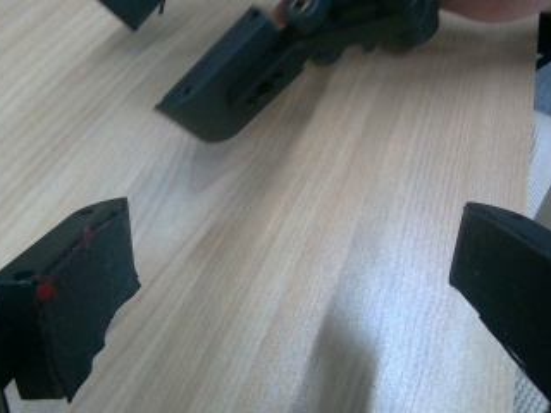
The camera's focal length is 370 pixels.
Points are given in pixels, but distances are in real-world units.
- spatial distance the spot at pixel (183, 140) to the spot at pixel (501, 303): 125 mm
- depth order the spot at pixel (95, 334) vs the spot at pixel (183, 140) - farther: The spot at pixel (183, 140)
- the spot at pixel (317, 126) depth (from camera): 170 mm
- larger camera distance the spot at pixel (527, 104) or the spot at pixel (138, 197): The spot at pixel (527, 104)
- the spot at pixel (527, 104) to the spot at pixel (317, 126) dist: 117 mm
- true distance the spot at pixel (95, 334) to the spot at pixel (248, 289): 59 mm
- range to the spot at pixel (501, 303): 79 mm
